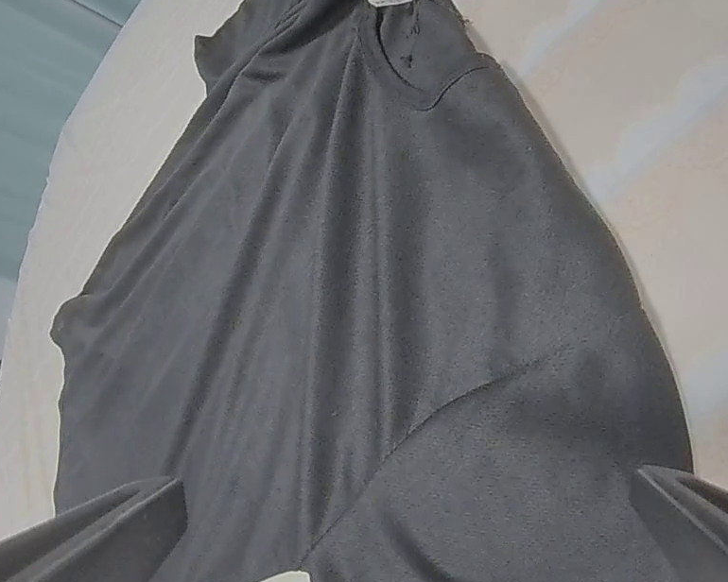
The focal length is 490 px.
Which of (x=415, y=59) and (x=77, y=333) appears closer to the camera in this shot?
(x=415, y=59)

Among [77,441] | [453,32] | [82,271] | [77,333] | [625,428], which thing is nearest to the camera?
[625,428]

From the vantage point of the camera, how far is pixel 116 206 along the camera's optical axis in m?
0.605

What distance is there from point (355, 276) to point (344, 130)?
0.301 ft

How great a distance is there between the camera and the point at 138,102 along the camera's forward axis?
71.3 centimetres

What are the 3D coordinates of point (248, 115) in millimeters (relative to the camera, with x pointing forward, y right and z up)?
(366, -93, 136)

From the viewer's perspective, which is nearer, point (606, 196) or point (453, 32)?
point (606, 196)

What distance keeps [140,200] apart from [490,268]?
0.446 meters

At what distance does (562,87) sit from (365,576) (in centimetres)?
22.2

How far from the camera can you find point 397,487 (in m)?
0.189

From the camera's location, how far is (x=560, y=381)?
0.507ft

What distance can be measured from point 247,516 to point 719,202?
0.258 metres

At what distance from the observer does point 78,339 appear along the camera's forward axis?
54.4cm

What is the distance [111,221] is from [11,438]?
487mm

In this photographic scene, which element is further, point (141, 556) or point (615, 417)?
point (615, 417)

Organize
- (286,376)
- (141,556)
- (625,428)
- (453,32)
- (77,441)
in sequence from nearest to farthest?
(141,556)
(625,428)
(453,32)
(286,376)
(77,441)

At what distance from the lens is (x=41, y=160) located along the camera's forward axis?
72.14 inches

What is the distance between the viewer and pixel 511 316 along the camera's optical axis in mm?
176

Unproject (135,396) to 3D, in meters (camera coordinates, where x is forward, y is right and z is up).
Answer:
(0.386, -0.189, -0.089)

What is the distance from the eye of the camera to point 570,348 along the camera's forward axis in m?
0.155

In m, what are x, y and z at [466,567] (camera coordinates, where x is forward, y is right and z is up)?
(0.170, 0.037, -0.105)

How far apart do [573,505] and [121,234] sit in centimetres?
51.0

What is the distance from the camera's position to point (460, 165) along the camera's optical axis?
212 mm
